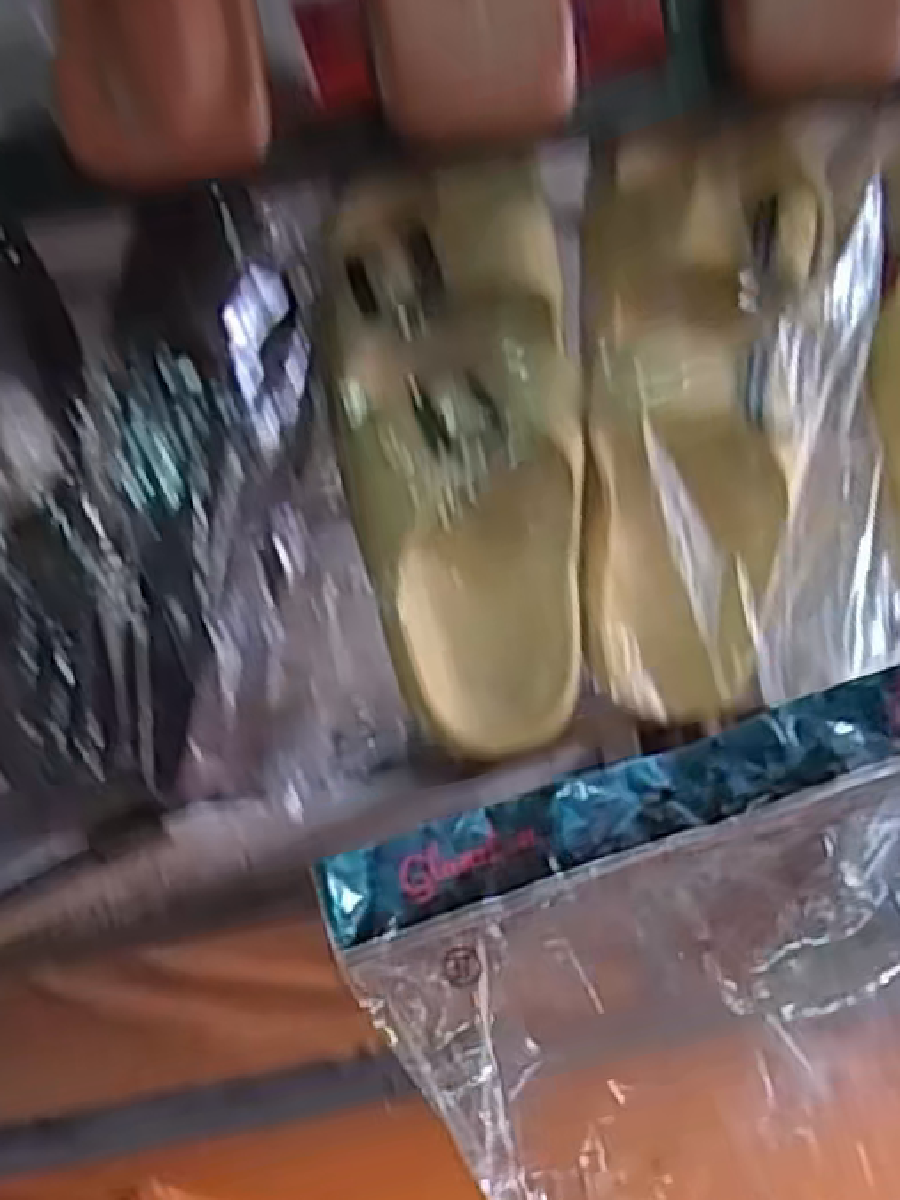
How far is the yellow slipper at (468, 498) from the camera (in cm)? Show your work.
Edges: (423, 168), (517, 757)
Physical size across the line of sight ≈ 23.4 cm
Size in pixels = √((517 - 423)² + (757 - 168)²) = 596 px
Focal length ≈ 1240 px
Depth = focal length × physical size / size in pixels = 1240 × 23.4 / 596 = 48.7 cm
